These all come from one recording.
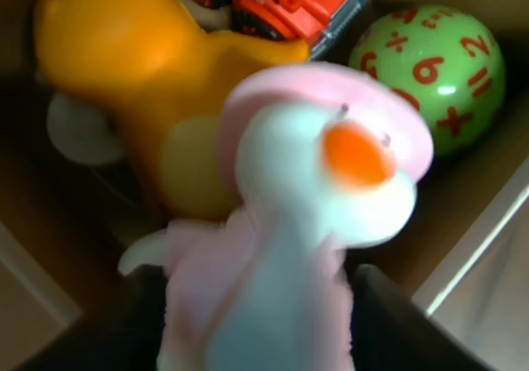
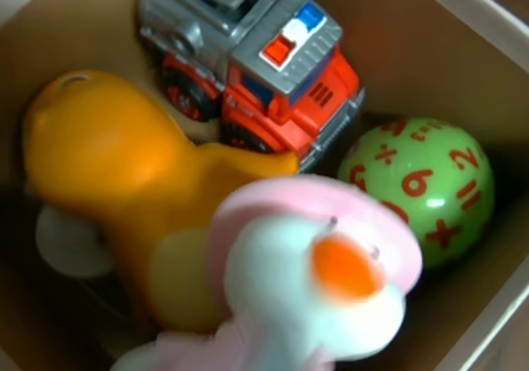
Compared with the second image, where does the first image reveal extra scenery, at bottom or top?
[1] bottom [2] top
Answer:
1
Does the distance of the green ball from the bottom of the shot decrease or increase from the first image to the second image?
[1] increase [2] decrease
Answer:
2
